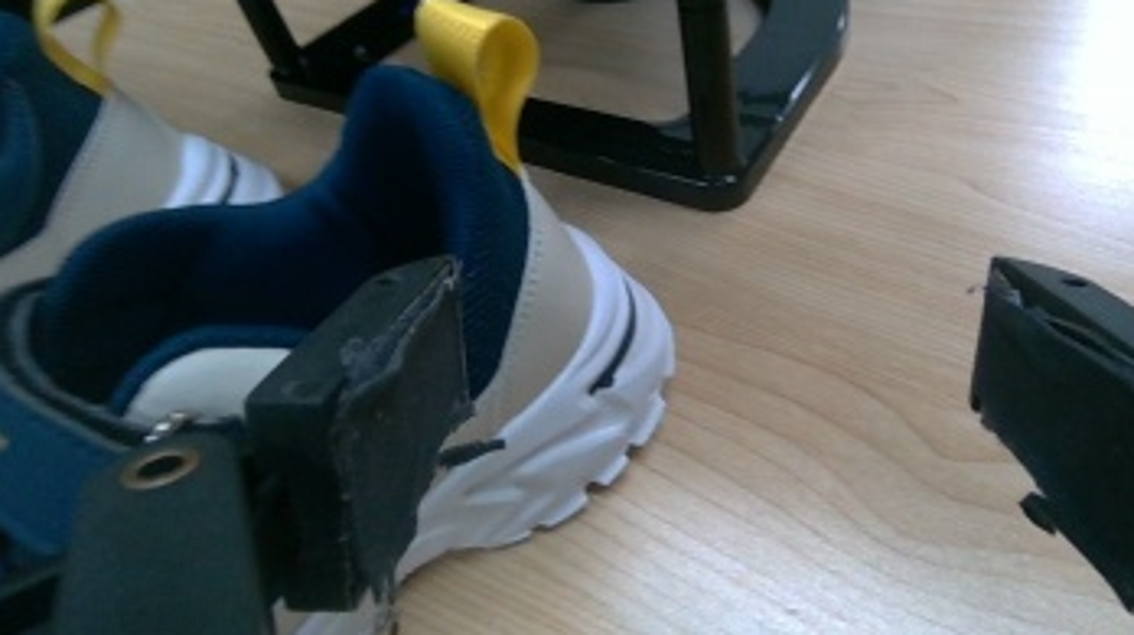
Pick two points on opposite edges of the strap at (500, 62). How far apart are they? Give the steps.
Real span ≈ 1.9 cm
Opposite edges: (464, 90), (534, 37)
Span in pixels = sqrt((534 - 464)^2 + (90 - 37)^2) = 88 px
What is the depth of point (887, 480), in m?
0.18
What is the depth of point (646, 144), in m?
0.27
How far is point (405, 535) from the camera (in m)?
0.08
